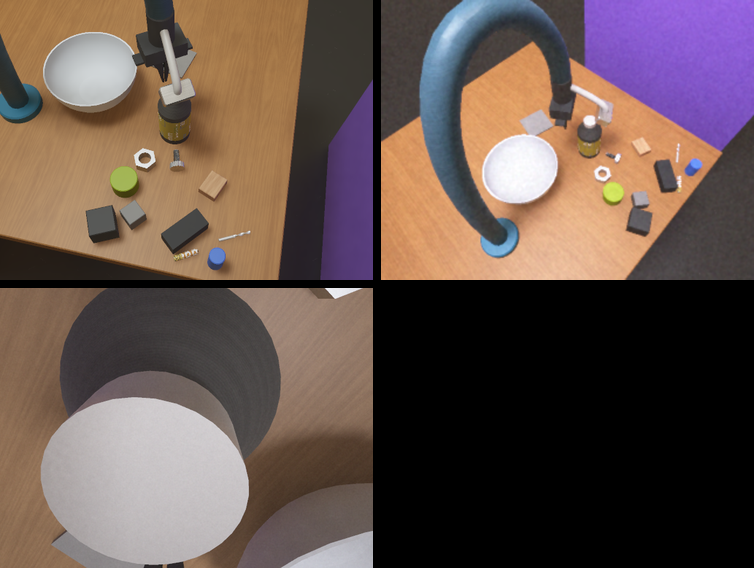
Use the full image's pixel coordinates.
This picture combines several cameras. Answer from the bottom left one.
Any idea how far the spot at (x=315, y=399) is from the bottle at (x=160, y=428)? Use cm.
About 17.1 cm
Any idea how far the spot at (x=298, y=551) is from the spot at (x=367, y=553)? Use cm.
About 15.0 cm
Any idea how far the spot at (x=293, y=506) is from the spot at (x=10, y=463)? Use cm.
About 20.9 cm
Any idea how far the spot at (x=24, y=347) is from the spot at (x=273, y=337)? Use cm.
About 15.5 cm
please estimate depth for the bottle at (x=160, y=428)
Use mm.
About 34 mm
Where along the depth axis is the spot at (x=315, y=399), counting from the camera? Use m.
About 0.179 m
